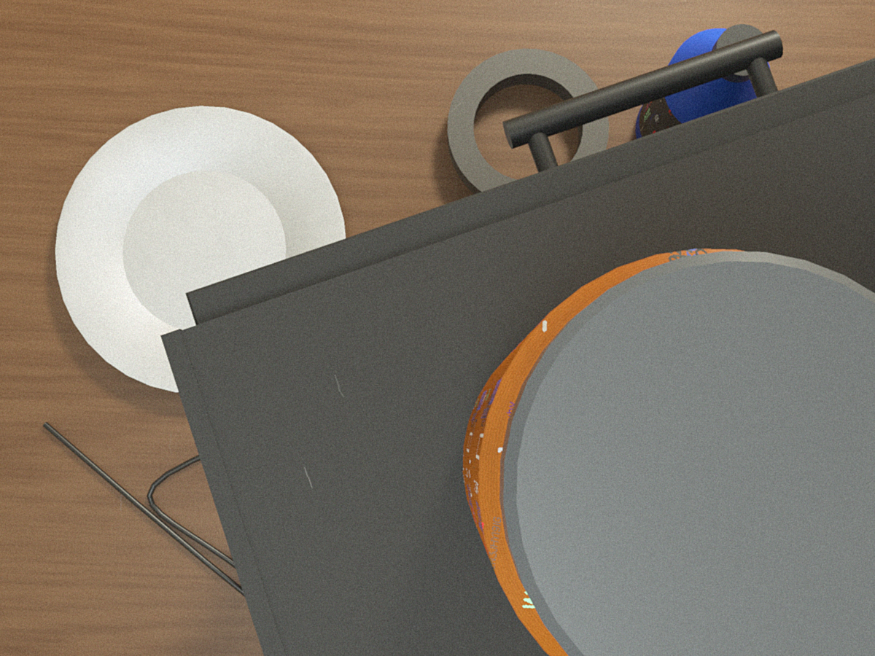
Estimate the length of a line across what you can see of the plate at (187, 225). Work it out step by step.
Physical size ≈ 19.8 cm
Endpoints: (77, 327), (287, 133)
Size in pixels = sqrt((287 - 77)^2 + (327 - 133)^2) = 286 px
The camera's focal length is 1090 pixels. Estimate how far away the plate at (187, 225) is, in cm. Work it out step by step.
Depth = focal length * physical size / size in pixels = 1090 * 19.8 / 286 = 75.5 cm
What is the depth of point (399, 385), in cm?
32.1
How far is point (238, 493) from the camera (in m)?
0.318
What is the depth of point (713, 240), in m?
0.325
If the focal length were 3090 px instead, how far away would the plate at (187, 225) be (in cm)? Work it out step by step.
Depth = focal length * physical size / size in pixels = 3090 * 19.8 / 286 = 213.9 cm
